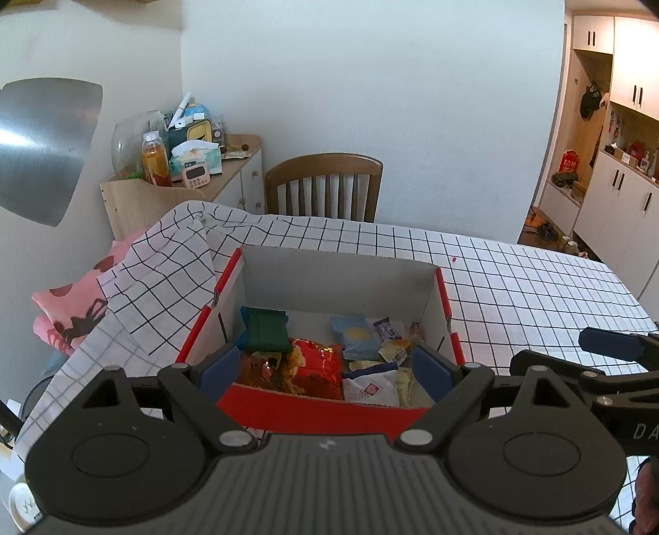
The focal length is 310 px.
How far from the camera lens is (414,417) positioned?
24.7 centimetres

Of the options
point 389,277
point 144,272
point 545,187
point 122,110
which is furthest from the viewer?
point 545,187

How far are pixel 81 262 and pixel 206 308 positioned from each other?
622 millimetres

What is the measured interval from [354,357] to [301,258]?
0.150m

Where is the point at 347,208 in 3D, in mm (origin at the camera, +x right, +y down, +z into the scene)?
(84, -261, 1193)

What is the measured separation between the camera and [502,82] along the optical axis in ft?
3.042

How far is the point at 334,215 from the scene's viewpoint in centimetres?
119.7

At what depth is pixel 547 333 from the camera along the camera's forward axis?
0.442 meters

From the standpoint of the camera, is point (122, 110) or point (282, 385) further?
point (122, 110)

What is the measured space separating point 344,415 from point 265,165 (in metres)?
1.189

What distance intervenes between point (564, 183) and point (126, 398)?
3.380m

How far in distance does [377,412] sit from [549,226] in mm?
2910

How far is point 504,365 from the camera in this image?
0.393m

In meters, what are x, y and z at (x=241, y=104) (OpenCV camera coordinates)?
(-0.343, -0.690, 1.085)

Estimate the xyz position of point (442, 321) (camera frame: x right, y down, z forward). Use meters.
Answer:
(0.137, 0.056, 0.346)

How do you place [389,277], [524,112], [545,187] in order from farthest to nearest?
[545,187]
[524,112]
[389,277]

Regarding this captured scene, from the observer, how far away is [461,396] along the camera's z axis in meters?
0.074

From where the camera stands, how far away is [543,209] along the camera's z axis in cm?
255.1

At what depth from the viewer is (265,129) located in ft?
3.779

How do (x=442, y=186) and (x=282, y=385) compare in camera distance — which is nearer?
(x=282, y=385)

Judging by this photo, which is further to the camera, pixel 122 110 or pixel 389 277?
pixel 122 110

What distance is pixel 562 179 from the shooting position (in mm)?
2274

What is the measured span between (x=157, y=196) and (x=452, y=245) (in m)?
0.723
